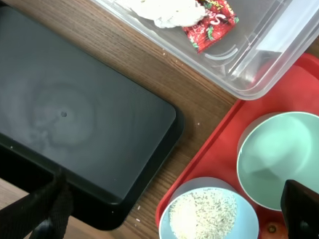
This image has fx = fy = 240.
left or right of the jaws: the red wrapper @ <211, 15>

Right.

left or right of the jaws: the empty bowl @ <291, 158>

Right.

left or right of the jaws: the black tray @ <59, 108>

Left.

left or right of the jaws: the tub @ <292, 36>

Right.

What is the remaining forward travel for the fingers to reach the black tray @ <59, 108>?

19.7 cm.

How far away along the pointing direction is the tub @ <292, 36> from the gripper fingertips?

13.1 cm.

